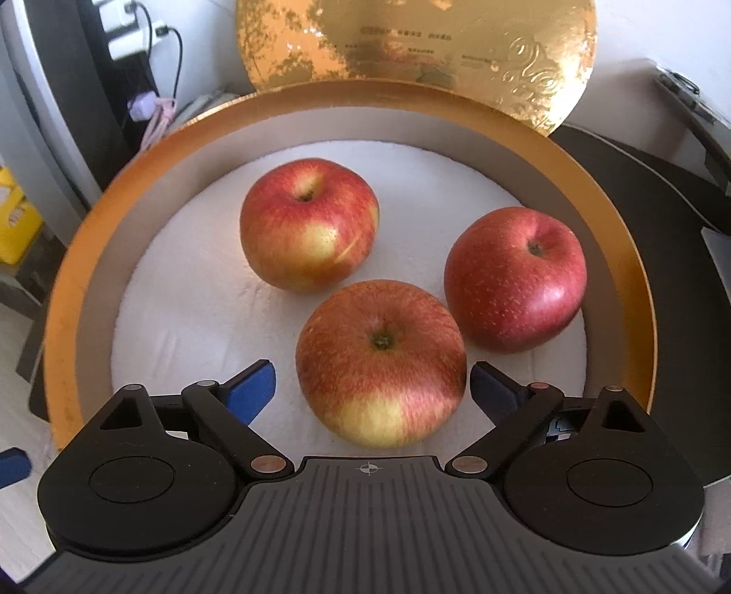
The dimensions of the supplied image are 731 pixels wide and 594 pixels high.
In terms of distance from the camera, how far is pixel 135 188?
0.710 feet

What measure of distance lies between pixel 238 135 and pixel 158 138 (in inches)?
5.87

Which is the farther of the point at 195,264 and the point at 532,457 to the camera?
the point at 195,264

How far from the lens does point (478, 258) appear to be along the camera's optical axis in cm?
17.1

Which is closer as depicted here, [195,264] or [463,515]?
[463,515]

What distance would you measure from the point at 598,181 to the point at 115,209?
48.9 cm

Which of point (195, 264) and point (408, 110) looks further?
point (408, 110)

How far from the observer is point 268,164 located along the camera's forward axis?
0.30m

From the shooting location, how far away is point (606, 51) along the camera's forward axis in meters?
0.29

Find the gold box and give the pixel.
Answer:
(69, 293)

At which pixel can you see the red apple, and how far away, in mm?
(516, 279), 155 mm

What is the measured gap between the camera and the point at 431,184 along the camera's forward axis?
0.28 metres

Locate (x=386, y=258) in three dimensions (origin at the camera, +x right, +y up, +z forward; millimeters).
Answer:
(9, 20, 241)

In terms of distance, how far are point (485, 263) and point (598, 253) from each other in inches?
4.04

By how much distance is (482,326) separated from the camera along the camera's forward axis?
16.9cm

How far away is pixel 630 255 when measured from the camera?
0.534 feet

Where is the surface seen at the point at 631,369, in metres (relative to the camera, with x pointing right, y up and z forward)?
(0.137, -0.044, 0.140)

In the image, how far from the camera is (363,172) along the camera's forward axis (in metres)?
0.29

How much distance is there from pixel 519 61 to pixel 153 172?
1.117ft
